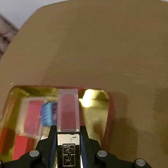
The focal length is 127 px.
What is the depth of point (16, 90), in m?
0.250
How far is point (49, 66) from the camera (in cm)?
30.0
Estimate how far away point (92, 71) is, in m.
0.252
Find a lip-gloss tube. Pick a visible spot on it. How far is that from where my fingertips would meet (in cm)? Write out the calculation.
Where the fingertips would meet: at (71, 126), depth ~ 12.9 cm
Lip-gloss tube: at (68, 115), depth ~ 11.2 cm
Ahead = object depth - fingertip depth = 11.2 - 12.9 = -1.7 cm
Right of the fingertips ~ -0.2 cm
Down from the fingertips ~ -1.5 cm
Straight-line distance = sqrt(ahead**2 + right**2 + down**2) = sqrt((-1.7)**2 + (-0.2)**2 + (-1.5)**2) = 2.3 cm
